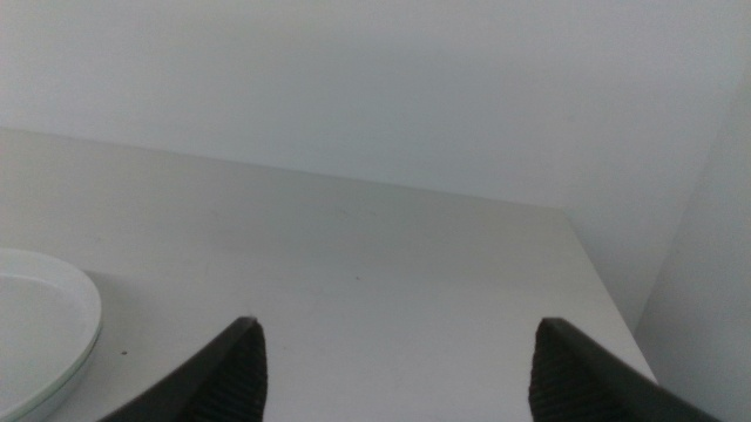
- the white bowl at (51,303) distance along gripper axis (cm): 23
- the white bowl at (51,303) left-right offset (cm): 24 left
